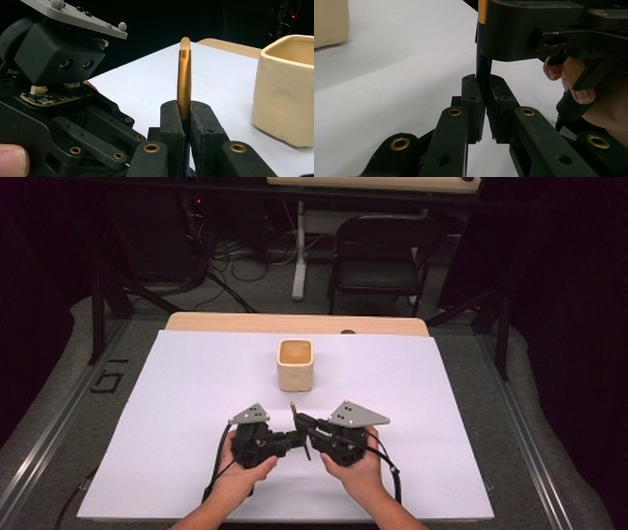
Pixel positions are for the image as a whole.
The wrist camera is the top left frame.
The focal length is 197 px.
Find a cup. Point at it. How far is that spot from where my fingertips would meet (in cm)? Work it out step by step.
Where the fingertips would meet: at (182, 116), depth ≈ 11.2 cm
Cup: at (306, 87), depth ≈ 19.3 cm
Ahead = object depth - fingertip depth = 19.3 - 11.2 = 8.1 cm
Right of the fingertips ≈ 12.9 cm
Down from the fingertips ≈ -2.4 cm
Total distance = sqrt(ahead^2 + right^2 + down^2) = sqrt(8.1^2 + 12.9^2 + (-2.4)^2) = 15.4 cm
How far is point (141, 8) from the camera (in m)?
1.278
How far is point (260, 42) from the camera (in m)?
1.548
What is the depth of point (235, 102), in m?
0.339
